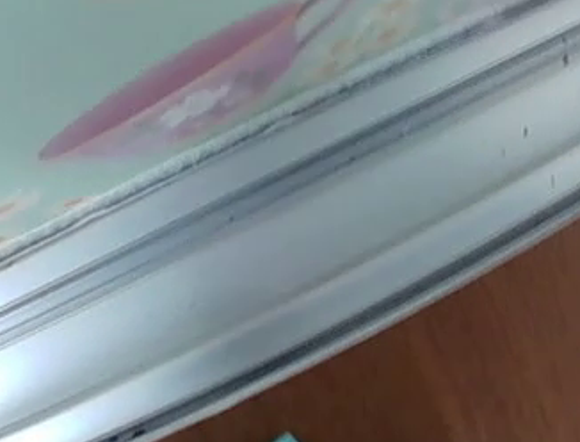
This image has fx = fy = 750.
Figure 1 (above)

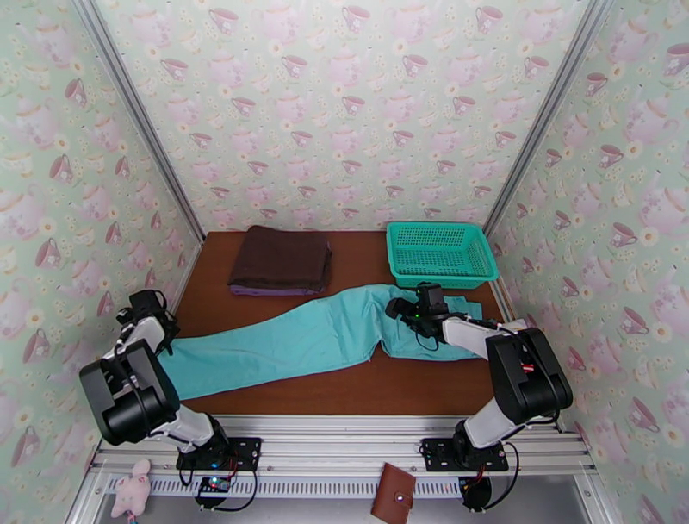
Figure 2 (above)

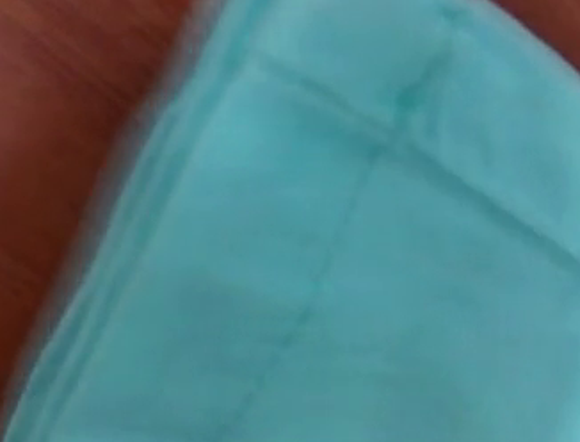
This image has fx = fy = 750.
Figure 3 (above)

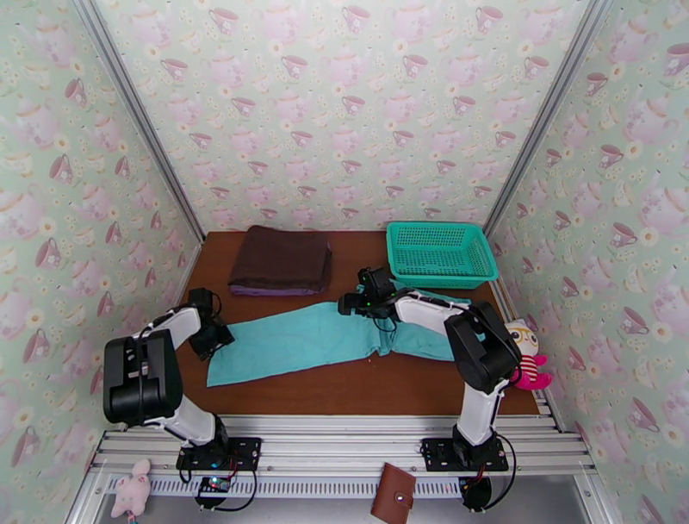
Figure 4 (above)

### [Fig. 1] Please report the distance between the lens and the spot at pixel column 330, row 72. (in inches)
~7 inches.

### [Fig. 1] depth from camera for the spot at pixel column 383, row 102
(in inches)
~7 inches.

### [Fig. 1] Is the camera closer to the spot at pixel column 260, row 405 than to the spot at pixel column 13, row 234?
Yes.

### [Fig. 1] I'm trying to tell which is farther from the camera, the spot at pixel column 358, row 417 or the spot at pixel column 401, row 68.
The spot at pixel column 401, row 68.

